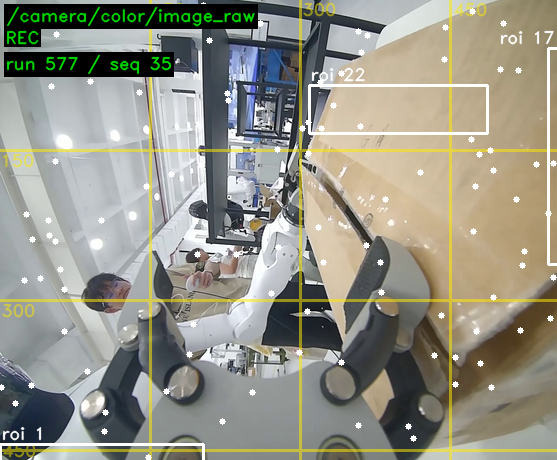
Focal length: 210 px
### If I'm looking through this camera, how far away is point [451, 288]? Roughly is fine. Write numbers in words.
three inches

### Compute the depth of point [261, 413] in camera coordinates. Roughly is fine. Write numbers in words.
two inches

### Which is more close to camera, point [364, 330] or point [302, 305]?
point [364, 330]

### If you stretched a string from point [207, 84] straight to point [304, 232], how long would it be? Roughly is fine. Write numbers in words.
twenty-three inches

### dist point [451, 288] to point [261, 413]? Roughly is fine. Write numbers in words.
three inches

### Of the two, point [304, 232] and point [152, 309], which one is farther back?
point [304, 232]

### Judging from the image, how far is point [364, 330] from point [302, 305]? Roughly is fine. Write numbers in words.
thirty-nine inches

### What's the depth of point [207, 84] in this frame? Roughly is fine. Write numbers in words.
twenty-six inches

